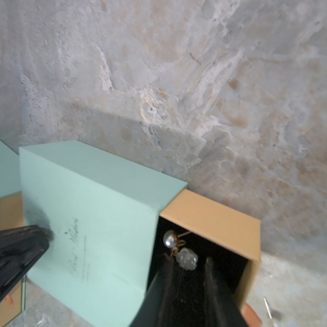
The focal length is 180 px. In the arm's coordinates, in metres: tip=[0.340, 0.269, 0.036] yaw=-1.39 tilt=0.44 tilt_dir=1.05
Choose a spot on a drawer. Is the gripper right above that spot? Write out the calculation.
Drawer: pixel (213, 218)
Going straight down, the gripper lands at: (192, 268)
Offset right in the picture ≈ 0.010 m
Offset up in the picture ≈ 0.028 m
Picture right, in the arm's axes = (cos(yaw), sin(yaw)) = (cos(-1.39), sin(-1.39)) = (0.180, -0.984)
Picture up, in the arm's axes = (-sin(yaw), cos(yaw)) = (0.984, 0.180)
Move = offset right × picture right + offset up × picture up = 0.010 × (0.180, -0.984) + 0.028 × (0.984, 0.180) = (0.029, -0.005) m
Target = tip + move = (0.340, 0.269) + (0.029, -0.005) = (0.369, 0.264) m
Distance to move = √(0.029² + (-0.005)²) = 0.029 m
Lined up (within 0.02 m)? 0.029 ≥ 0.02, so no
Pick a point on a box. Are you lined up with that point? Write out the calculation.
Box: pixel (88, 209)
Going straight down, the gripper lands at: (192, 268)
Offset right in the picture ≈ -0.052 m
Offset up in the picture ≈ 0.029 m
Picture right, in the arm's axes = (cos(yaw), sin(yaw)) = (cos(-1.39), sin(-1.39)) = (0.180, -0.984)
Picture up, in the arm's axes = (-sin(yaw), cos(yaw)) = (0.984, 0.180)
Move = offset right × picture right + offset up × picture up = -0.052 × (0.180, -0.984) + 0.029 × (0.984, 0.180) = (0.019, 0.056) m
Target = tip + move = (0.340, 0.269) + (0.019, 0.056) = (0.359, 0.325) m
Distance to move = √(0.019² + 0.056²) = 0.059 m
Lined up (within 0.02 m)? 0.059 ≥ 0.02, so no
